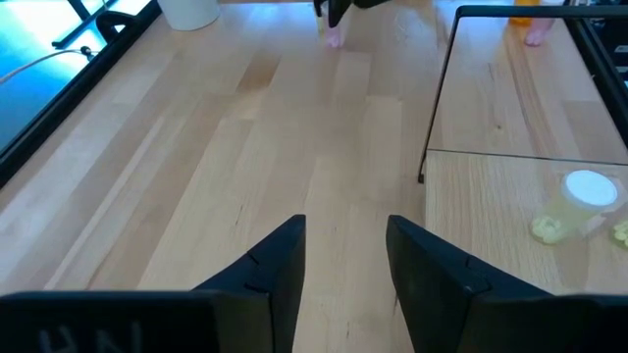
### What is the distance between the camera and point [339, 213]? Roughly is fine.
325 mm.

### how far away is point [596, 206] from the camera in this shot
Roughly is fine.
188 mm.

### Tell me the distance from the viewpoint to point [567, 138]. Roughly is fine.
351 mm.

